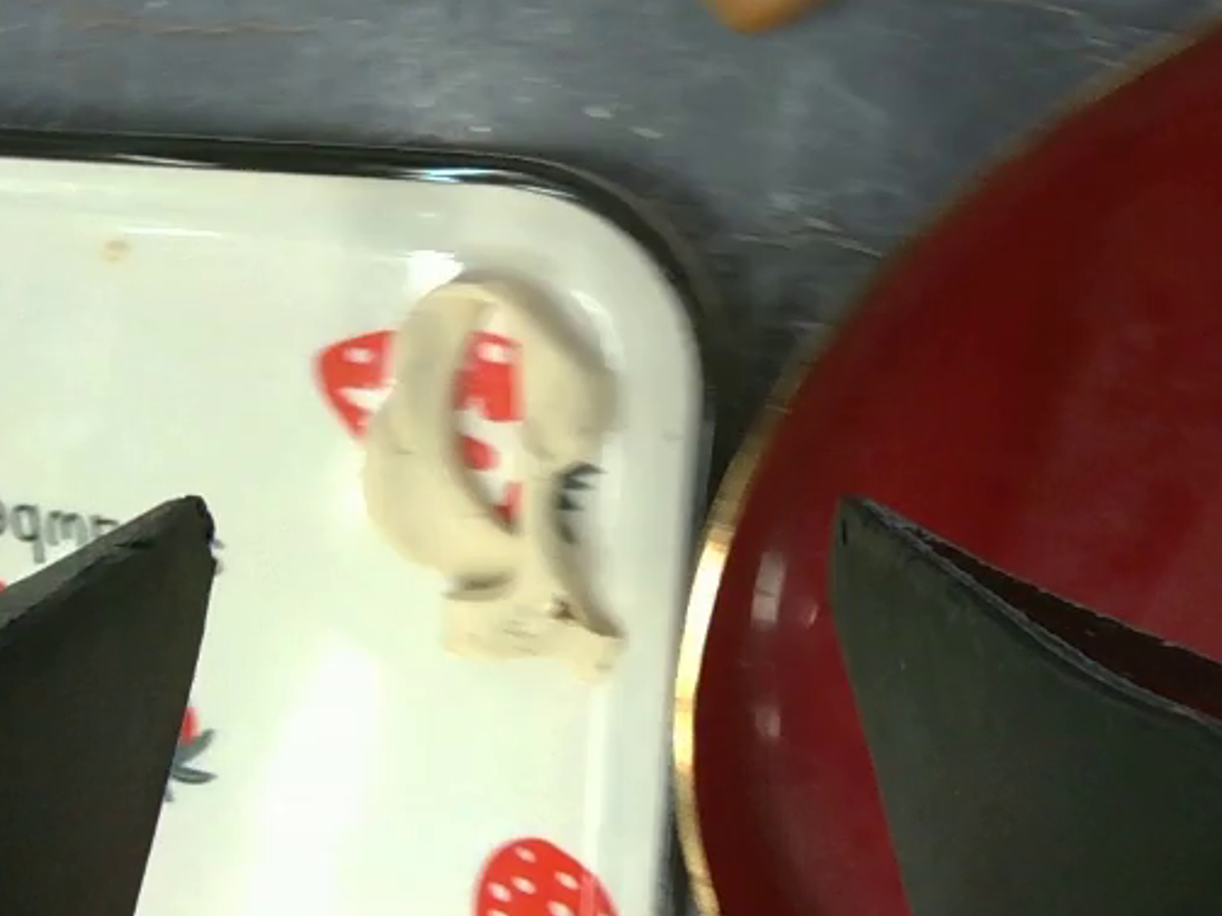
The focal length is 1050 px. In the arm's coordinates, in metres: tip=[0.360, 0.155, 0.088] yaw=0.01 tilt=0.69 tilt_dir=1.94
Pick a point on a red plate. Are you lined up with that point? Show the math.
Red plate: pixel (1186, 377)
Where the gripper would land if it went straight down: (621, 400)
Error right in the picture: about 0.104 m
Error up in the picture: about 0.010 m
Picture right, in the arm's axes = (cos(yaw), sin(yaw)) = (cos(0.01), sin(0.01)) = (1.000, 0.010)
Picture up, in the arm's axes = (-sin(yaw), cos(yaw)) = (-0.010, 1.000)
Move = error right * picture right + error up * picture up = 0.104 * (1.000, 0.010) + 0.010 * (-0.010, 1.000) = (0.104, 0.011) m
Goal = tip + move = (0.360, 0.155) + (0.104, 0.011) = (0.464, 0.166) m
Distance to move = sqrt(0.104^2 + 0.011^2) = 0.105 m
Lined up (within 0.02 m)? 0.105 >= 0.02, so no
